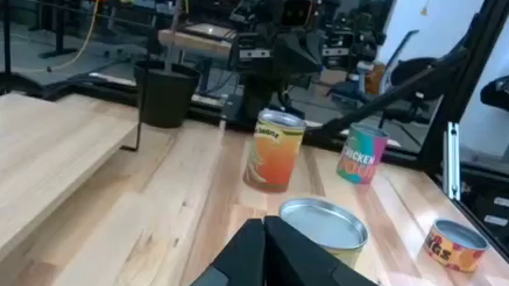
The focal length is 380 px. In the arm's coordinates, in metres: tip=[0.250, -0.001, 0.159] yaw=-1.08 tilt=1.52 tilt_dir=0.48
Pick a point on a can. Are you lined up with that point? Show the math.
Can: pixel (278, 129)
Where the gripper would land if lowered vertically: below the image
Offset right in the image ≈ 0.071 m
Offset up in the image ≈ 0.379 m
Image right, in the arm's axes = (cos(yaw), sin(yaw)) = (cos(-1.08), sin(-1.08)) = (0.471, -0.882)
Image up, in the arm's axes = (-sin(yaw), cos(yaw)) = (0.882, 0.471)
Move = offset right × image right + offset up × image up = 0.071 × (0.471, -0.882) + 0.379 × (0.882, 0.471) = (0.368, 0.116) m
Goal = tip + move = (0.250, -0.001) + (0.368, 0.116) = (0.618, 0.115) m
Length of the move = √(0.368² + 0.116²) = 0.386 m
Lined up (within 0.02 m)? 0.386 ≥ 0.02, so no
